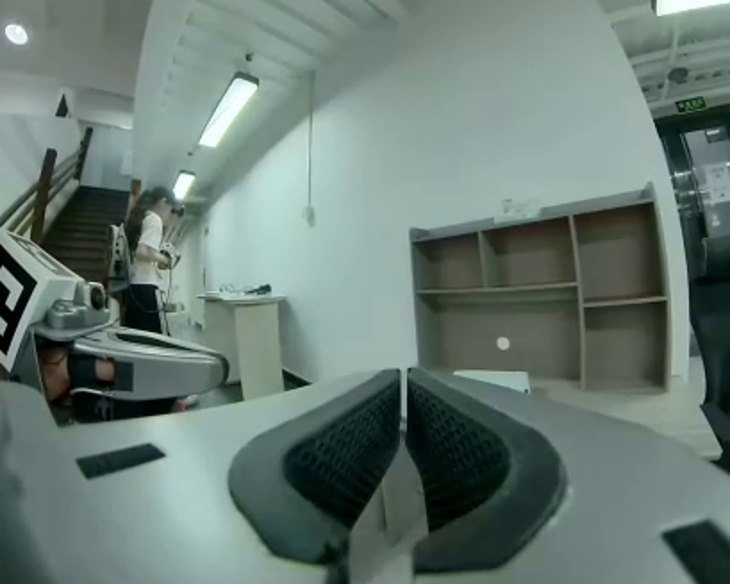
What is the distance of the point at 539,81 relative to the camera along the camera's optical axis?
718 millimetres

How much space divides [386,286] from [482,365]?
0.619 m

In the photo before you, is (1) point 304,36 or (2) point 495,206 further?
(1) point 304,36

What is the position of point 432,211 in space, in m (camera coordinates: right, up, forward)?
(0.309, 0.365, 1.172)

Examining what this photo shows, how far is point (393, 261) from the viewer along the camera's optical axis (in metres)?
1.376

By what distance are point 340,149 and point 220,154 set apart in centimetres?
265.9

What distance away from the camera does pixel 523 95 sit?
77.8 centimetres

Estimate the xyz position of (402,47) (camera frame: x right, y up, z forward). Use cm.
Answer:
(18.4, 143.9, 119.4)

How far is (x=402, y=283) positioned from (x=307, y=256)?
0.913 meters

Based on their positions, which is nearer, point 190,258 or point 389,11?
point 389,11

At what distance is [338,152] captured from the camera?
5.488ft

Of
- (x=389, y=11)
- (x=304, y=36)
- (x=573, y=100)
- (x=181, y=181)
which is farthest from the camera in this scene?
(x=181, y=181)

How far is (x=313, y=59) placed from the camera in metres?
1.784

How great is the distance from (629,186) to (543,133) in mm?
372

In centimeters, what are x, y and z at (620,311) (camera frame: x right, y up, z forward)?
(81.1, -10.3, 66.2)

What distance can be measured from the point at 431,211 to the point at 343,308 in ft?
2.725

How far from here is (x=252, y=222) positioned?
278.9cm

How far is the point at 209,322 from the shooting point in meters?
2.168

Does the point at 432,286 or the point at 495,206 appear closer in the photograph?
the point at 495,206

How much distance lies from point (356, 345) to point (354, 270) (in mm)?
447

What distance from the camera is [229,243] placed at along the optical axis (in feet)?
11.310

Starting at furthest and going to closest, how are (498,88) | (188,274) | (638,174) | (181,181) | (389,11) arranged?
1. (188,274)
2. (181,181)
3. (389,11)
4. (498,88)
5. (638,174)

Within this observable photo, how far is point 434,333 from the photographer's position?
1186mm
